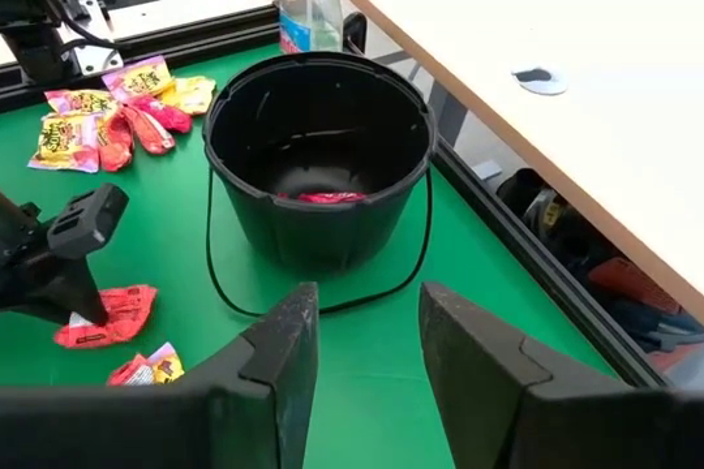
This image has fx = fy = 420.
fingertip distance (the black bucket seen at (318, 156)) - 350 millimeters
